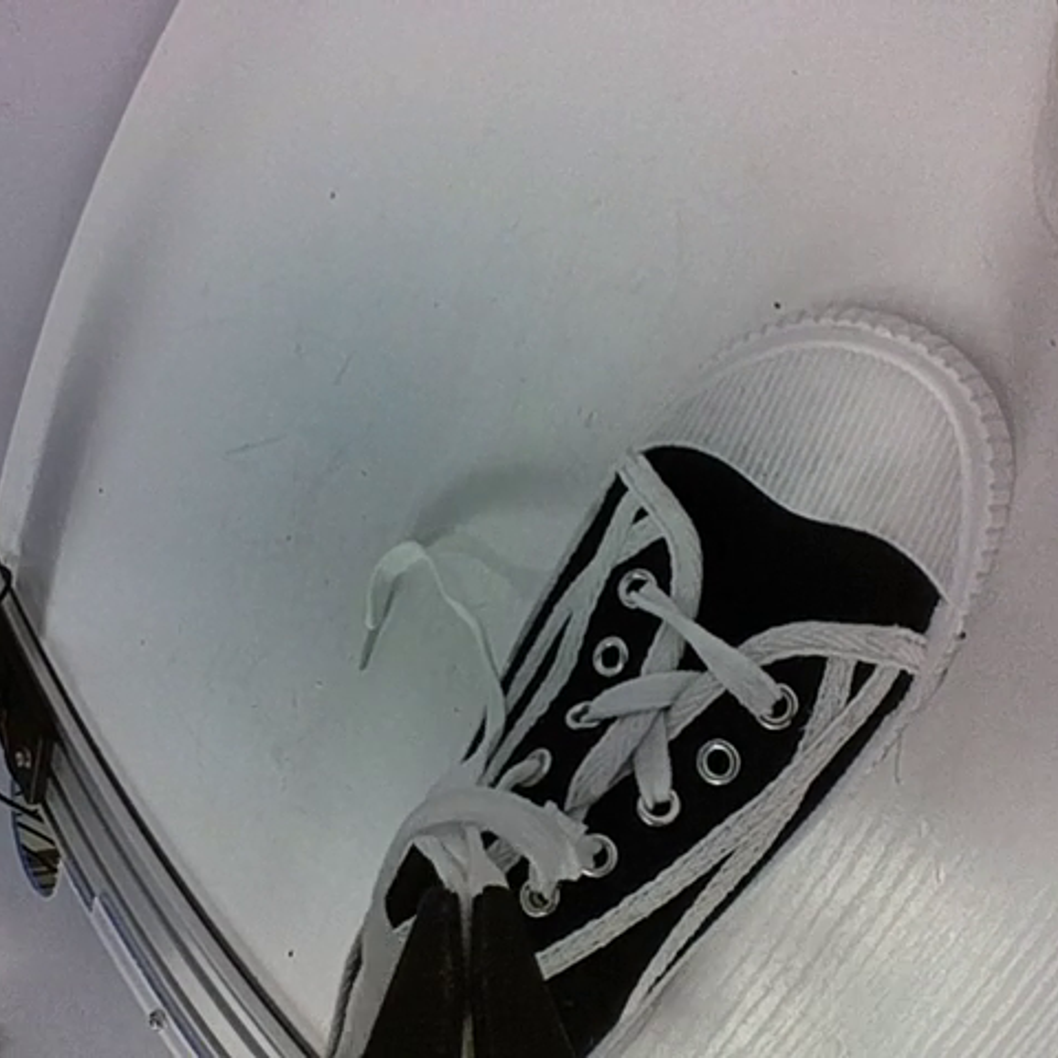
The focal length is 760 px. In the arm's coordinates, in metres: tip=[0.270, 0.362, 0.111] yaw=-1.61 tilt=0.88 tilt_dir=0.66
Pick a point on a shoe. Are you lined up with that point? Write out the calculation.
Shoe: at (754, 607)
Going straight down, the gripper lands at: (653, 834)
Error right in the image ≈ 0.016 m
Error up in the image ≈ 0.044 m
Image right, in the arm's axes = (cos(yaw), sin(yaw)) = (cos(-1.61), sin(-1.61)) = (-0.039, -0.999)
Image up, in the arm's axes = (-sin(yaw), cos(yaw)) = (0.999, -0.039)
Move = error right × image right + error up × image up = 0.016 × (-0.039, -0.999) + 0.044 × (0.999, -0.039) = (0.043, -0.018) m
New position = tip + move = (0.270, 0.362) + (0.043, -0.018) = (0.313, 0.344) m
Distance to move = √(0.043² + (-0.018)²) = 0.047 m
Lined up (within 0.02 m)? 0.047 ≥ 0.02, so no
